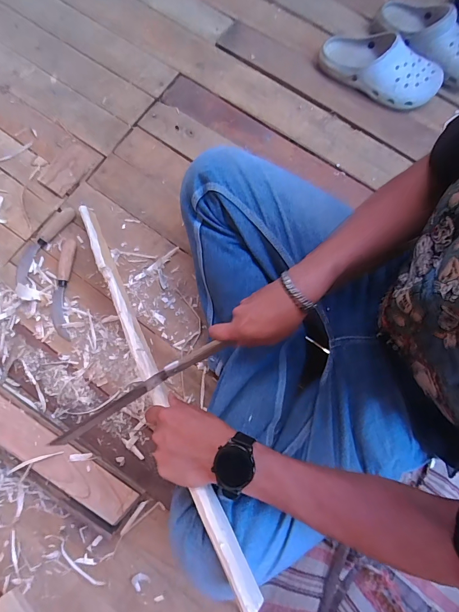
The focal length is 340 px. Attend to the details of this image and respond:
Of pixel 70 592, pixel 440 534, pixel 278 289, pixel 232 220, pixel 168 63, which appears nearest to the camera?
pixel 440 534

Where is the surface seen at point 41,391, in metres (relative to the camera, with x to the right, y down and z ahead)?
(-0.359, 0.163, 0.653)

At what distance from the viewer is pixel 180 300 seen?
699mm

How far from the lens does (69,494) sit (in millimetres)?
566

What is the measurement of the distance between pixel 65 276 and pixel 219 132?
1.529 feet

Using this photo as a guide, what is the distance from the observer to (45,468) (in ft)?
1.87

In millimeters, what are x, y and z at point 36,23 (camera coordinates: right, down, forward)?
(-470, -685, 829)

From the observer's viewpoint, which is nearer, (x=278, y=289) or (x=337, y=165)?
(x=278, y=289)

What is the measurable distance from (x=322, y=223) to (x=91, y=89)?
648 mm

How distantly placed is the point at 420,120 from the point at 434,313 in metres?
0.67

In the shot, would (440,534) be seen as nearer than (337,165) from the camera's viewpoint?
Yes

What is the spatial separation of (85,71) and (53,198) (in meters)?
0.32

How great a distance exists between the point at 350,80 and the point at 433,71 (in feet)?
0.59

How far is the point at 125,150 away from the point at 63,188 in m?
0.16

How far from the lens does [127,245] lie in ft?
2.38

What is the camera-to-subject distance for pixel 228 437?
0.38 meters

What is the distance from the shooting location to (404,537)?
31.9cm

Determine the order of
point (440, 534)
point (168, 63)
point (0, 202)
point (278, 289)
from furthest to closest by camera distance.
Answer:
point (168, 63) → point (0, 202) → point (278, 289) → point (440, 534)

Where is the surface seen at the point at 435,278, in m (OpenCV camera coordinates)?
(0.209, -0.028, 0.346)

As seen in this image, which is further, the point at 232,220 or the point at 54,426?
the point at 54,426

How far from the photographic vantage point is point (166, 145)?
2.534ft

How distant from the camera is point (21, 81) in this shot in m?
0.79

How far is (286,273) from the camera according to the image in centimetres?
43.1
